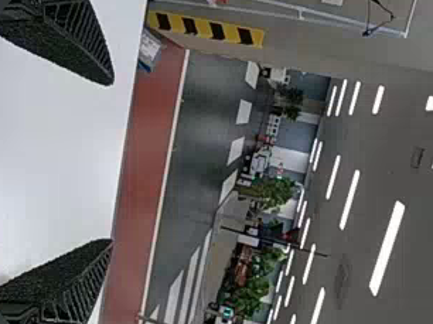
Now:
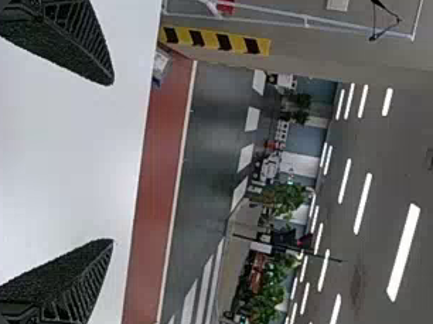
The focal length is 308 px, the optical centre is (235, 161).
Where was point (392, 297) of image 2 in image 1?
[374, 292]
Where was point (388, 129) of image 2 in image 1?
[378, 127]
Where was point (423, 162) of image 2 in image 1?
[411, 160]
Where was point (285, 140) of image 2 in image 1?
[275, 135]
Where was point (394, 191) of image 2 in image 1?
[380, 189]
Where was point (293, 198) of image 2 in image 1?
[282, 193]
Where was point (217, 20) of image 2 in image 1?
[211, 8]
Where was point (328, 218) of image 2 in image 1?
[316, 213]
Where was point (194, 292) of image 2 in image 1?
[180, 283]
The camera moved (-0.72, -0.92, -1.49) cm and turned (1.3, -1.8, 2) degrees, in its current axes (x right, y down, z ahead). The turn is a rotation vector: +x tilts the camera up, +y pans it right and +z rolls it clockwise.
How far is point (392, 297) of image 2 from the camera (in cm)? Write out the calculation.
In image 1: (374, 292)
Lens distortion: small
With the camera's turn undone = (374, 292) rotated by (-1.3, 1.8, -2) degrees = (392, 297)
Shift in x = 392 - 392 = 0 px, too small to triangulate
Depth by eye ~ 388.6 cm
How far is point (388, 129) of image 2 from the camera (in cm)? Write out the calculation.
In image 1: (378, 127)
Lens distortion: small
With the camera's turn undone = (378, 127) rotated by (-1.3, 1.8, -2) degrees = (388, 128)
Shift in y = 128 - 129 = -1 px, too small to triangulate
Depth by eye ~ 558.5 cm
